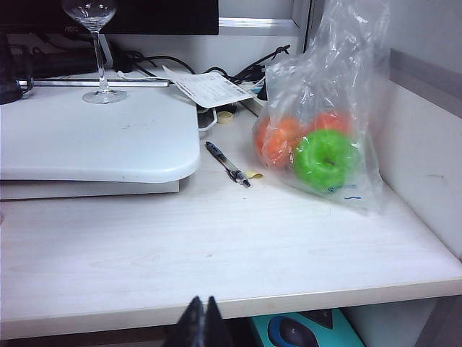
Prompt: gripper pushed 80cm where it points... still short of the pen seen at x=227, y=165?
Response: No.

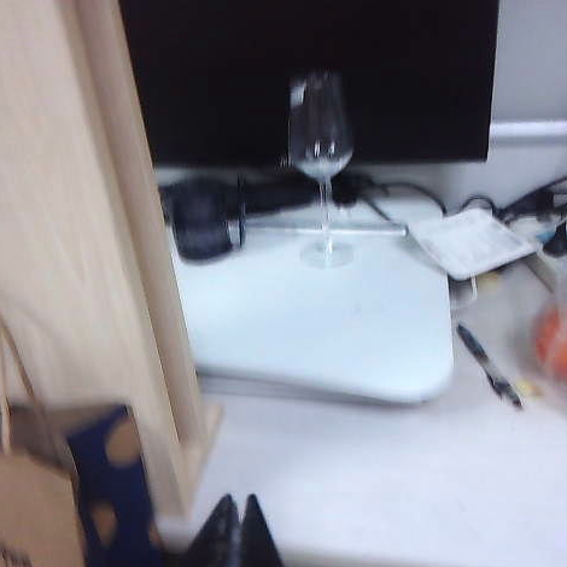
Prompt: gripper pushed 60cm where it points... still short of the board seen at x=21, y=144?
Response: No.

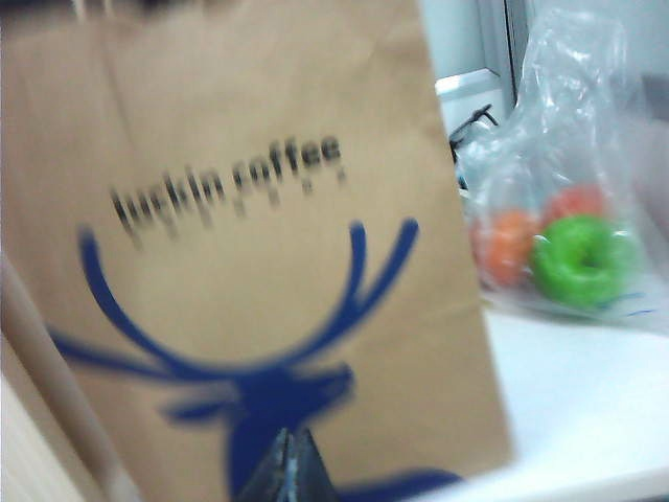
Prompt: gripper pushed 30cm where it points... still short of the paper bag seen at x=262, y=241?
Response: No.

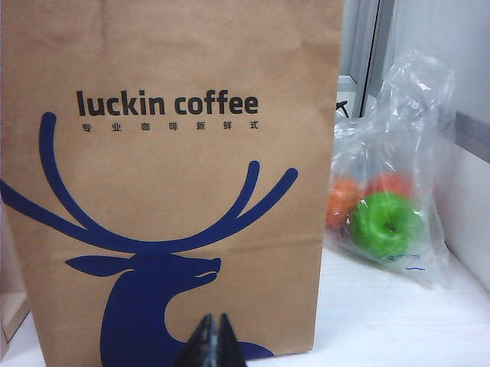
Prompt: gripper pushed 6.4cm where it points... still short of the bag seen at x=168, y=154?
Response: Yes.

